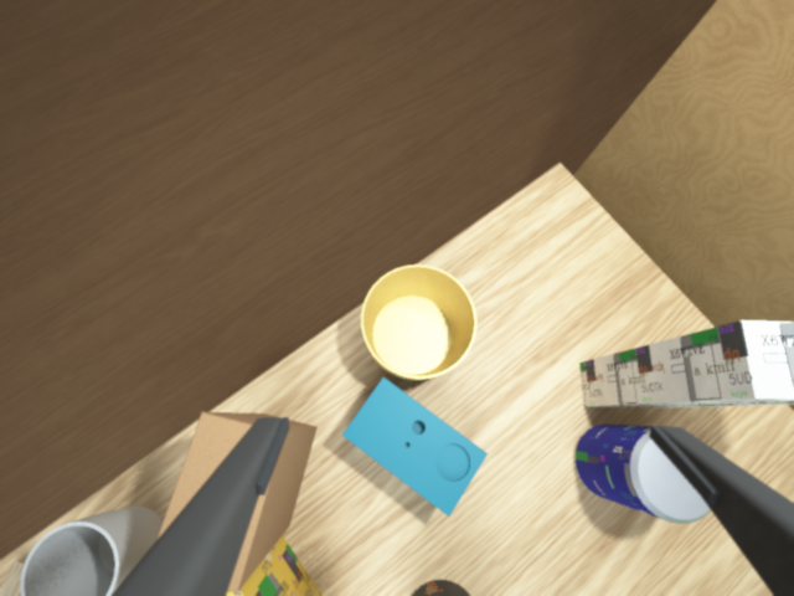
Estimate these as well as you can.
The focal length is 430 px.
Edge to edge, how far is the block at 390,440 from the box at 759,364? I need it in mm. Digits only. 130
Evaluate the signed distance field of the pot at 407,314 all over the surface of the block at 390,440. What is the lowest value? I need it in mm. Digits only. 7
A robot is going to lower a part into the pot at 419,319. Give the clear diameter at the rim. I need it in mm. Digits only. 106
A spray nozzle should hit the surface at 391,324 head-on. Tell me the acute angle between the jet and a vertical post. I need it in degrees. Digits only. 0
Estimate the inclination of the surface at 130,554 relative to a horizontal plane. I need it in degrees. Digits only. 89
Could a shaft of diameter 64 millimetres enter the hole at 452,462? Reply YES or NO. NO.
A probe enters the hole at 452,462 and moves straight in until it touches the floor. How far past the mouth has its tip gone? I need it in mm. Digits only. 4
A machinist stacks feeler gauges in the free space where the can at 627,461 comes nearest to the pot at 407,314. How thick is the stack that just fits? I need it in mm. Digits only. 153
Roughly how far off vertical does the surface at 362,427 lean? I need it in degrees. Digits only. 90
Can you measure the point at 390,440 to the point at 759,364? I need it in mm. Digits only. 275
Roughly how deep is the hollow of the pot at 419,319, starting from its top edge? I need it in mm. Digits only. 75
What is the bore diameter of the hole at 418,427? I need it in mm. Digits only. 13
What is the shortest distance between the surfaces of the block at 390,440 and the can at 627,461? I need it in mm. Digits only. 105
